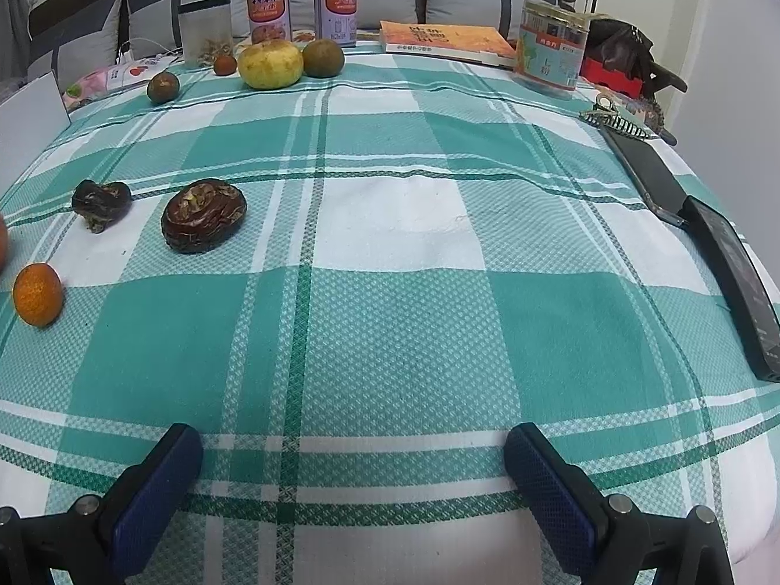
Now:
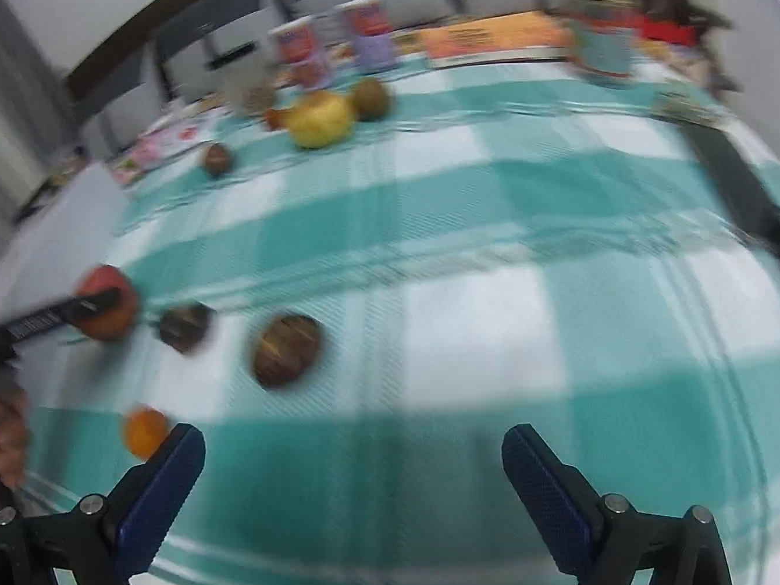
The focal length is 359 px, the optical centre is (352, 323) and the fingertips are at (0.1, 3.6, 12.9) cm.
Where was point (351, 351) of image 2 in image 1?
[272, 224]
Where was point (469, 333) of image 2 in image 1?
[390, 217]
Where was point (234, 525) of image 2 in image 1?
[111, 389]
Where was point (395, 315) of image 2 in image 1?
[320, 200]
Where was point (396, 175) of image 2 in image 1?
[336, 112]
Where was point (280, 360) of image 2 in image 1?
[196, 216]
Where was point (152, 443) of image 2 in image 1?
[42, 300]
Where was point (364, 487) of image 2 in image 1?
[270, 342]
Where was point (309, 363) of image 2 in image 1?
[228, 222]
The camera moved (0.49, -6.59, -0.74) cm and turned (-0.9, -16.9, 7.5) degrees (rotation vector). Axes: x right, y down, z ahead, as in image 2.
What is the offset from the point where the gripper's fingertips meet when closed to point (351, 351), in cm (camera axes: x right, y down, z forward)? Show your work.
Match in image 1: (272, 224)
Lens distortion: small
Without the rotation = (272, 224) rotated by (0.9, 16.9, -7.5) degrees = (367, 225)
Disparity in y = 225 - 351 = -126 px
Pixels from centre = 225 - 323 = -98 px
Depth = (focal length * move down - pixels from centre * move ahead) / disparity = (359 * (-6.59) - (-98) * (-0.74)) / (-126) = (-2365.81 - 72.52) / (-126) = -2438.33 / (-126) = 19.4 cm
Right of the camera = (x - centre x) * depth / focal length = (351 - 352) * 19.4 / 359 = -0.1 cm
Down from the camera = (y - centre y) * depth / focal length = (351 - 323) * 19.4 / 359 = 1.5 cm
From the fingertips = (right, down, depth) - fingertips = (-0.1, 1.5, 19.4) - (0.1, 3.6, 12.9) = (-0.2, -2.1, 6.5) cm
Would closing now pinch that exact spot? no
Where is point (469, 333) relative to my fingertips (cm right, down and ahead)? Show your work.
Match in image 1: (390, 217)
Lens distortion: small
Without the rotation = (390, 217) rotated by (0.9, 16.9, -7.5) degrees = (488, 191)
Disparity in y = 191 - 333 = -142 px
Pixels from centre = 191 - 323 = -132 px
Depth = (focal length * move down - pixels from centre * move ahead) / disparity = (359 * (-6.59) - (-132) * (-0.74)) / (-142) = (-2365.81 - 97.68) / (-142) = -2463.49 / (-142) = 17.3 cm
Right of the camera: about 5.9 cm
Down from the camera: about 0.5 cm
From the fingertips = (right, down, depth) - fingertips = (5.9, 0.5, 17.3) - (0.1, 3.6, 12.9) = (5.8, -3.1, 4.4) cm
Would closing now pinch that exact spot? no
